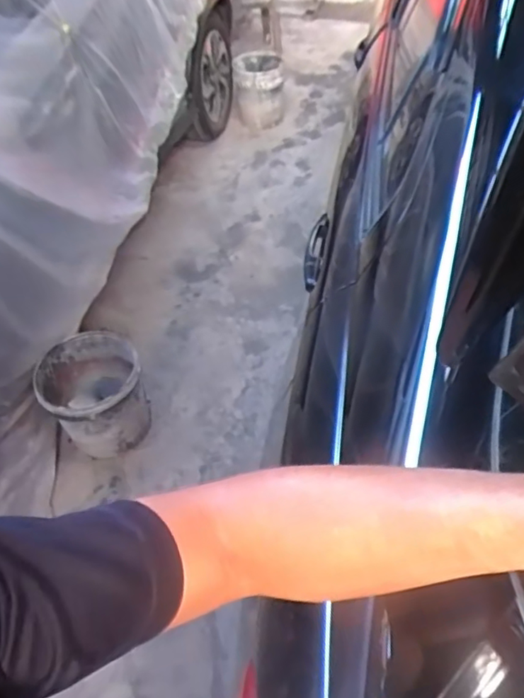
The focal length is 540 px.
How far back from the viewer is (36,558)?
26.8cm

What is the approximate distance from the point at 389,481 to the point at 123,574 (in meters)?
0.15

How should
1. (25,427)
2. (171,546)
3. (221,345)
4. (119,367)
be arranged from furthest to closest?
(221,345), (119,367), (25,427), (171,546)

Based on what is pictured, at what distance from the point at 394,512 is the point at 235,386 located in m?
1.56

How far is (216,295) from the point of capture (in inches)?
81.23

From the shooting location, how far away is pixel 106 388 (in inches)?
66.82

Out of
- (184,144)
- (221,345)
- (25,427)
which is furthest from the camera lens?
(184,144)

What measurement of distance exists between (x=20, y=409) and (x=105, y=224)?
1.888ft

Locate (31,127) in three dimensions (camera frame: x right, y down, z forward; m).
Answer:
(-0.573, -0.550, 1.337)

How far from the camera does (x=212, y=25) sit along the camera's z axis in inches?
91.68

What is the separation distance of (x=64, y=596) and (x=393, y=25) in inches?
57.09

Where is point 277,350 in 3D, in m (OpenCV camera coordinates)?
(0.057, 0.006, 1.928)

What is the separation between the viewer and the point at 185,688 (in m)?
1.26

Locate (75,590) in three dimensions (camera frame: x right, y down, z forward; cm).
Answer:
(-9.5, 12.3, 27.3)

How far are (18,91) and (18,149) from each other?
156 mm

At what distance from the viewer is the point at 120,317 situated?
2.03m

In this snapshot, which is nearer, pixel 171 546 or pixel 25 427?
pixel 171 546

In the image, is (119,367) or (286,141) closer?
(119,367)

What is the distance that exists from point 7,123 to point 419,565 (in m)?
1.36

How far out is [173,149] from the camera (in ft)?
8.11

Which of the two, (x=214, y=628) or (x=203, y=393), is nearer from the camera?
(x=214, y=628)

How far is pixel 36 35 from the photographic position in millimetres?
1399

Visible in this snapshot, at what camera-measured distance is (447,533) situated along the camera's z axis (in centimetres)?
26.7
